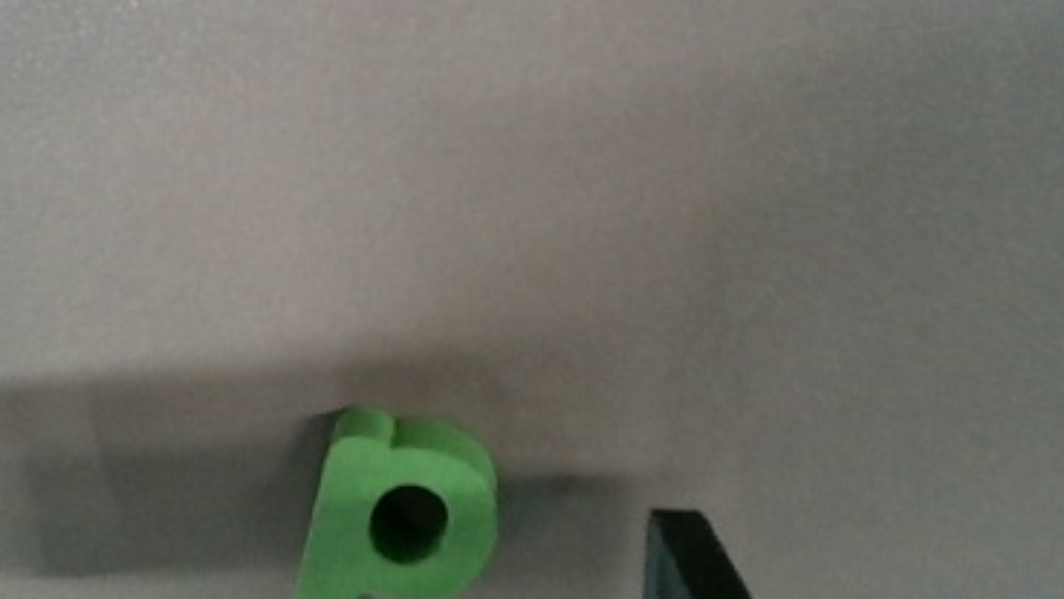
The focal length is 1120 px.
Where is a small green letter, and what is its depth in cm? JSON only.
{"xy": [400, 530], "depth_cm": 15.3}
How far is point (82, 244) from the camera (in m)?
0.146
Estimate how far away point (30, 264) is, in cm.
14.7
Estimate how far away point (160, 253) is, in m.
0.146
